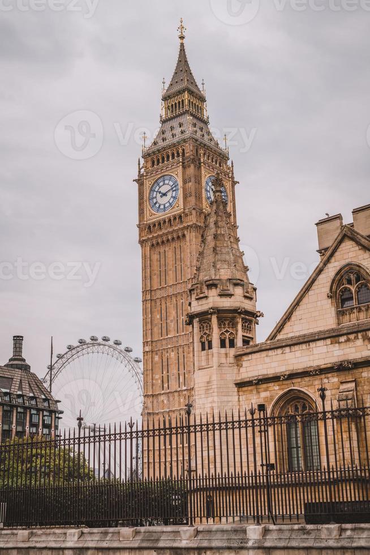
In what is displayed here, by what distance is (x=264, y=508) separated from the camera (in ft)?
62.5

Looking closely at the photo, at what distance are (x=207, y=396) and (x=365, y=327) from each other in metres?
5.88

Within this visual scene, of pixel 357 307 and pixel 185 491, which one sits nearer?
pixel 185 491

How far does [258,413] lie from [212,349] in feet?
8.58

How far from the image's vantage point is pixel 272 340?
2509cm

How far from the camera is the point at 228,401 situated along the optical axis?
23.5 metres

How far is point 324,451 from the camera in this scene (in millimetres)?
20938

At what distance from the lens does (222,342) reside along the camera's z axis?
2420 cm

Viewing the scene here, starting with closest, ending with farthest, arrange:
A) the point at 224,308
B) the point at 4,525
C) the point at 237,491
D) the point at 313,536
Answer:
the point at 313,536, the point at 237,491, the point at 4,525, the point at 224,308

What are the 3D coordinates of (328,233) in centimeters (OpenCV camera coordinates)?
(668, -207, 3262)

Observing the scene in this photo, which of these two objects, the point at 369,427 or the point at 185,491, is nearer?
the point at 185,491

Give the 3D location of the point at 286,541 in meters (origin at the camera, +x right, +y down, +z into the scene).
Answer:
(2.02, 5.25, 13.94)

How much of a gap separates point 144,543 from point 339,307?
1325 centimetres

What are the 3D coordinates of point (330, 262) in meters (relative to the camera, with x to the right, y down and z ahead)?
(5.49, -0.57, 26.52)

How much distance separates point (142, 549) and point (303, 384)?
8.57m

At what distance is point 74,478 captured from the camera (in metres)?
19.1

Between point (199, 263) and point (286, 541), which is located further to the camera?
point (199, 263)

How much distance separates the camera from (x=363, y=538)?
13148 millimetres

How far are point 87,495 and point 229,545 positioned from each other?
4.94m

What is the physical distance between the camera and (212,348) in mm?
23984

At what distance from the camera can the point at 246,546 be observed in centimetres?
1430

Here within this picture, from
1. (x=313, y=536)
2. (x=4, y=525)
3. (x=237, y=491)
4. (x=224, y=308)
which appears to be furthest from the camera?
(x=224, y=308)

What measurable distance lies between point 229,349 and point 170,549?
9664 millimetres
